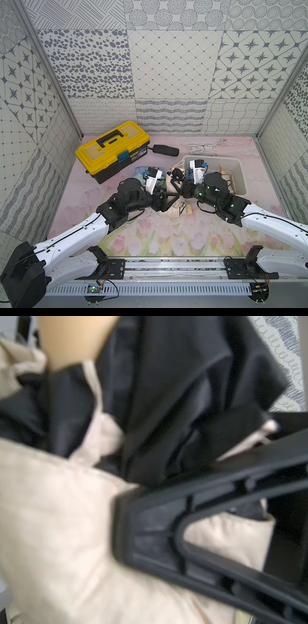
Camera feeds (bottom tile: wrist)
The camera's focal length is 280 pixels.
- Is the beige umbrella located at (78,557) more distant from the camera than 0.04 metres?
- yep
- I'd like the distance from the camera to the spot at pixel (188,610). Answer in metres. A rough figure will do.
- 0.07 metres
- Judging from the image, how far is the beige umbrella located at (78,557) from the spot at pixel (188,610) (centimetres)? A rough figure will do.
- 3 centimetres
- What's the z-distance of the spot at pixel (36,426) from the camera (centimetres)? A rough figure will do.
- 6 centimetres
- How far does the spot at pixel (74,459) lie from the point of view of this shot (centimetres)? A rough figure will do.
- 6 centimetres
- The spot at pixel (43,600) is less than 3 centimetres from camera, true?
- nope
